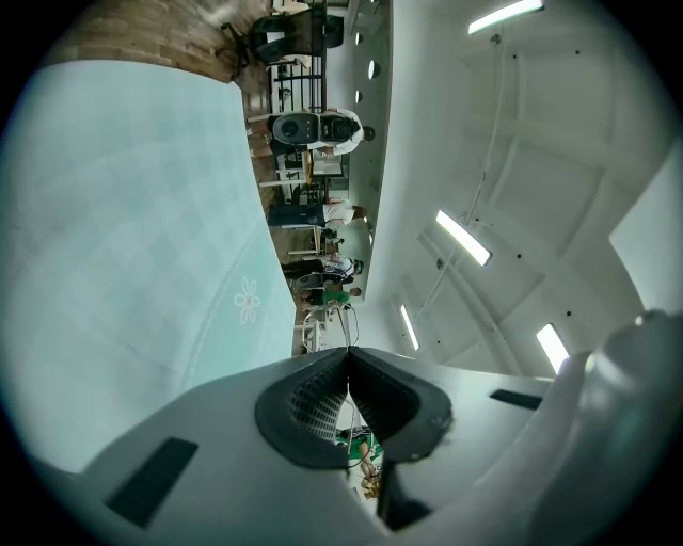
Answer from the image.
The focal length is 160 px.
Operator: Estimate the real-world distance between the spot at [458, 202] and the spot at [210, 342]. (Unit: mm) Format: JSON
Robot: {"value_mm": 3975}
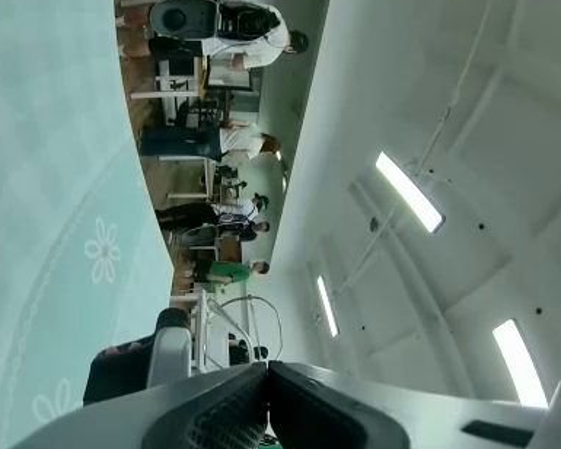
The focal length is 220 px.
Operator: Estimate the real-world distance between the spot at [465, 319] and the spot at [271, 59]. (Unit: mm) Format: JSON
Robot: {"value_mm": 3326}
